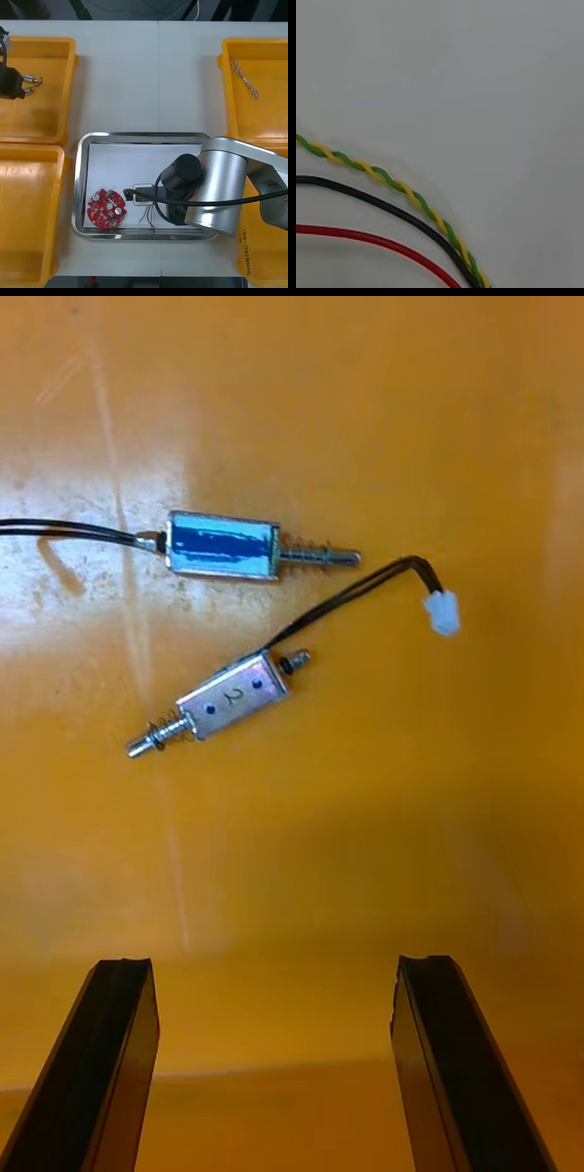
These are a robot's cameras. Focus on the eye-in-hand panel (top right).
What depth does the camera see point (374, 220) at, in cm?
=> Close to 11.6 centimetres.
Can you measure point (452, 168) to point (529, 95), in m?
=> I'd say 0.024 metres.
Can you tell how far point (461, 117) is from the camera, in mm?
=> 113 millimetres.
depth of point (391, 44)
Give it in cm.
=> Point (391, 44) sits about 11.4 centimetres away.
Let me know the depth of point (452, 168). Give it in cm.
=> That's 11.4 centimetres.
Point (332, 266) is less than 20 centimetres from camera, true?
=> Yes.
